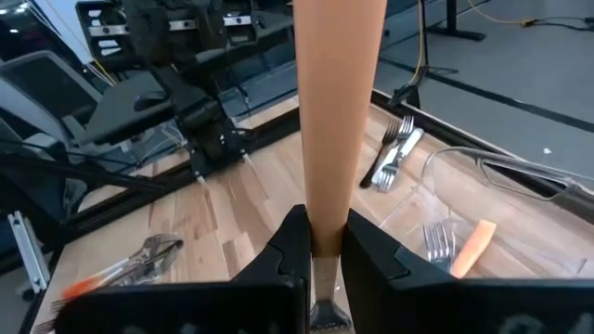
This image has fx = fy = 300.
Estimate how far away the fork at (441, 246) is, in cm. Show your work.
Physical size ≈ 3.2 cm
Edges: (426, 249), (453, 245)
Size in the image = √((453 - 426)² + (249 - 245)²) = 27 px
Depth = focal length · physical size / size in the image = 300 · 3.2 / 27 = 35.6 cm
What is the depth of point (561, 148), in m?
1.51
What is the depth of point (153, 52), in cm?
31.6
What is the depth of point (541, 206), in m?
0.36
